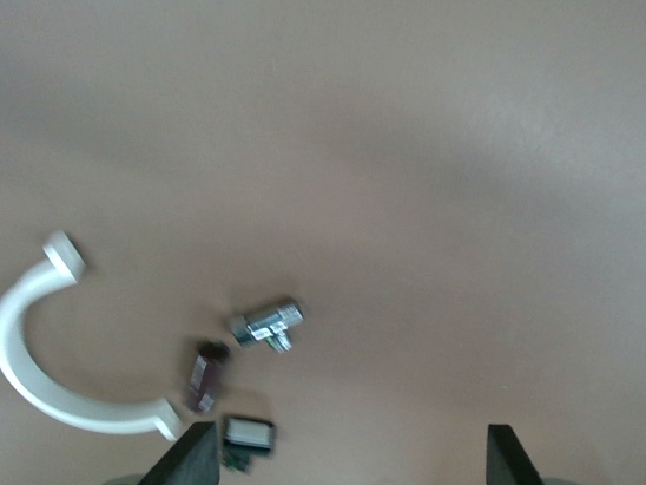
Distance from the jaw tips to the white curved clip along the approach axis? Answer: About 172 millimeters.
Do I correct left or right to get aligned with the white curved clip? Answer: Left.
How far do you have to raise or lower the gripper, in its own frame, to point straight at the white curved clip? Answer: 51 millimeters up.
